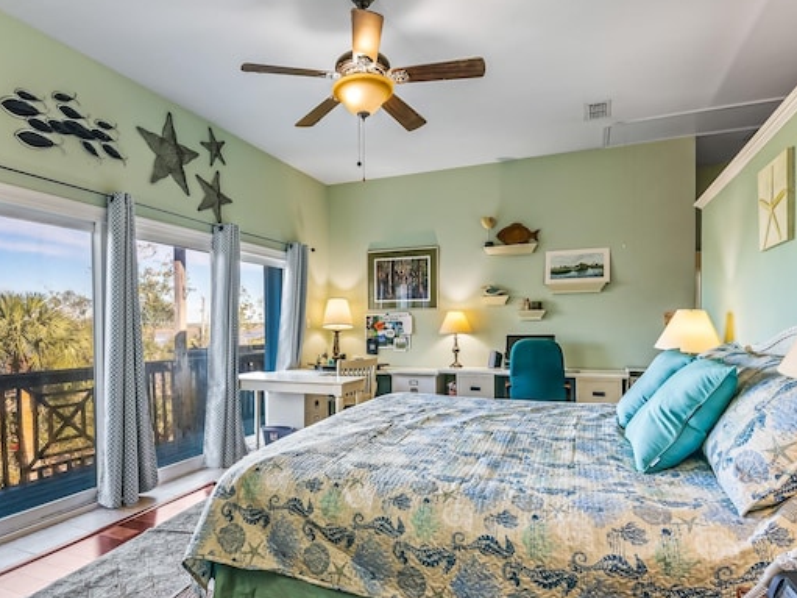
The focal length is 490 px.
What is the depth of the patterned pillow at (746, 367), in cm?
189.7
